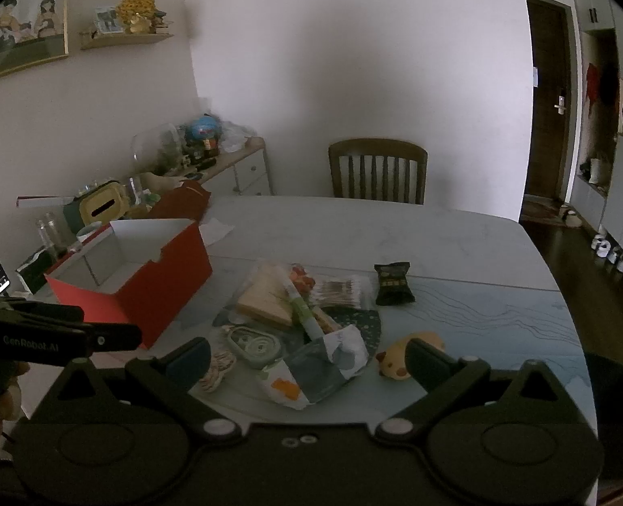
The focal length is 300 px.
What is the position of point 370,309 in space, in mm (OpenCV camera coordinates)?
(85, 81, 425)

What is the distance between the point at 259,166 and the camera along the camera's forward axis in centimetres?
141.9

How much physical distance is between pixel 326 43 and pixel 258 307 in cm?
122.7

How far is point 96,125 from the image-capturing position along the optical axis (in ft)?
2.720

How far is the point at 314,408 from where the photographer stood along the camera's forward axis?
29.9 cm

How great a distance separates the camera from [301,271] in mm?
456

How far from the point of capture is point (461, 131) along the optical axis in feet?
3.731

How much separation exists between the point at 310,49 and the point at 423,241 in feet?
3.525

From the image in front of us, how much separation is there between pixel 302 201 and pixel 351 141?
0.650 metres

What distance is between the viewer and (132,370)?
7.4cm

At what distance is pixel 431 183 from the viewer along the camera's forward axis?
4.307 feet

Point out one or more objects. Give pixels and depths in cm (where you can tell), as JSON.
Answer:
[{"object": "large pale dining table", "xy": [356, 228], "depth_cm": 63.1}, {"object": "dark wooden door", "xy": [548, 99]}]

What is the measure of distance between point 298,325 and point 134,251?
17.66 inches

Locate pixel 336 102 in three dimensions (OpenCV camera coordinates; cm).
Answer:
(11.3, -68.5, 124.3)

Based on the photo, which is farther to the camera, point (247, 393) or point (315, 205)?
point (315, 205)

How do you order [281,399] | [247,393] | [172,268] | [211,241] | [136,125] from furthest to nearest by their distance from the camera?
1. [136,125]
2. [211,241]
3. [172,268]
4. [247,393]
5. [281,399]

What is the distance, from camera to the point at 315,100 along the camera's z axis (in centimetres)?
126.2

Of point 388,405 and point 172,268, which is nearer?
point 388,405
